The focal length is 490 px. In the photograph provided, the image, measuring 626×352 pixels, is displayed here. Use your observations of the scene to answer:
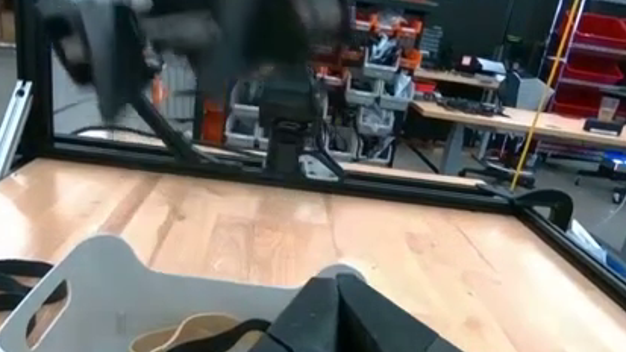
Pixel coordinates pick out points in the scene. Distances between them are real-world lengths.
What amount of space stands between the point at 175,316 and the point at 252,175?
1.259 ft

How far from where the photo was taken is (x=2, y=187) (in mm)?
563

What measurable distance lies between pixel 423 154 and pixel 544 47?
1.29 metres

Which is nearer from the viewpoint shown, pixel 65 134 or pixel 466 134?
pixel 65 134

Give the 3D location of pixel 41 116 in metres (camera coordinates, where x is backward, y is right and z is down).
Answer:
(-0.661, -0.375, -0.083)

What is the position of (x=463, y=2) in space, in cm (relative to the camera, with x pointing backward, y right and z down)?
(-376.9, 109.8, -127.3)

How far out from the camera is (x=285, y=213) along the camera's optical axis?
0.63 m

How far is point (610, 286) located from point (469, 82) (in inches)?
126.04

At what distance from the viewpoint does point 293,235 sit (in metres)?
0.56

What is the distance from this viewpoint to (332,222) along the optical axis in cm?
62.4

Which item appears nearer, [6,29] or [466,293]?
[466,293]

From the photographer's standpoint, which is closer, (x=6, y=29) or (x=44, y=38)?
(x=44, y=38)

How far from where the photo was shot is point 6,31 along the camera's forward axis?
4.86 metres

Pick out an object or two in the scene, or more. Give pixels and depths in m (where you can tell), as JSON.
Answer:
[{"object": "tan rubber band", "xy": [167, 340]}, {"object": "bin", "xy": [87, 320], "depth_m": 0.312}]

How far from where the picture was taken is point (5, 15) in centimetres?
479.9

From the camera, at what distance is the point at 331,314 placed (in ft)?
0.27

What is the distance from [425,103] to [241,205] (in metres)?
1.83

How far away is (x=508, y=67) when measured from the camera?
3778mm
